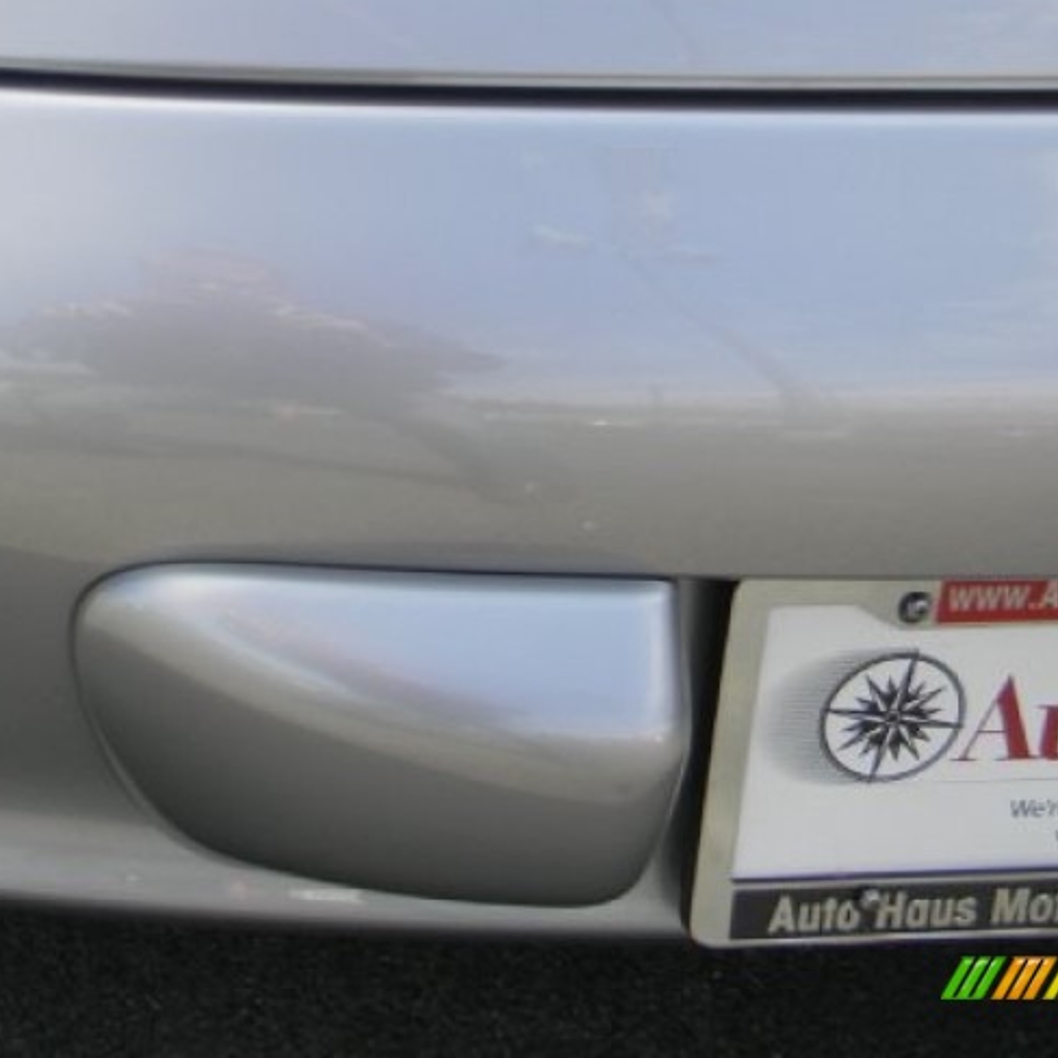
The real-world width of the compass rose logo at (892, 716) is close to 0.06 m.
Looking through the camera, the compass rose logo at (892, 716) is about 1.43 m away.
